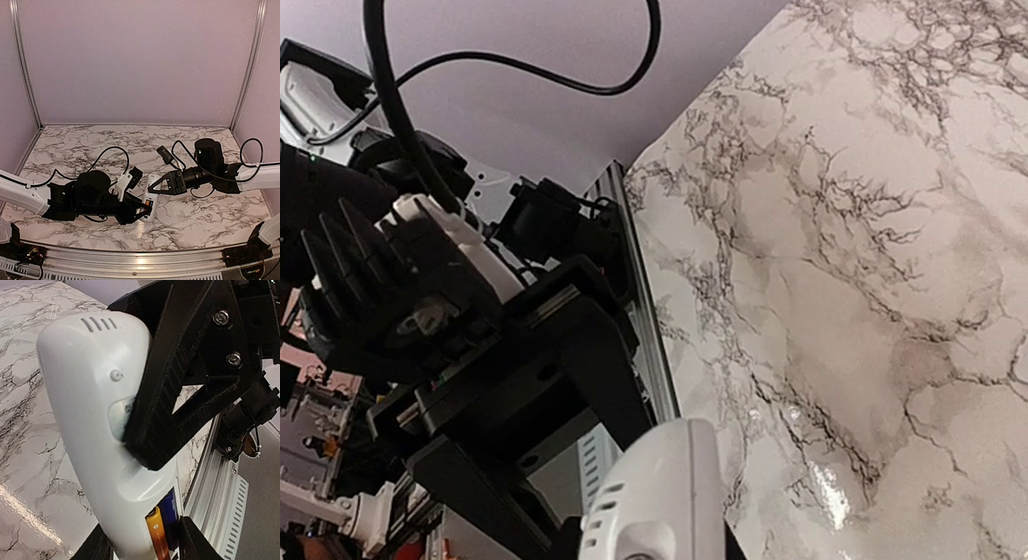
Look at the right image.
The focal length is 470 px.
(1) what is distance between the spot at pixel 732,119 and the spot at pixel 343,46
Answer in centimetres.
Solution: about 55.9 cm
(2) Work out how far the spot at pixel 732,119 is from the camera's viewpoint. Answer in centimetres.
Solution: about 51.4 cm
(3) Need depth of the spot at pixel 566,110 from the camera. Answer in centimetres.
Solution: about 65.8 cm
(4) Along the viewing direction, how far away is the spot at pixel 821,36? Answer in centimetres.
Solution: about 45.1 cm
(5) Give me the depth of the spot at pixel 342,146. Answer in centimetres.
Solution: about 24.7 cm
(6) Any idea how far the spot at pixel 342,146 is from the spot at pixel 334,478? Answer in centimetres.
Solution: about 320.7 cm
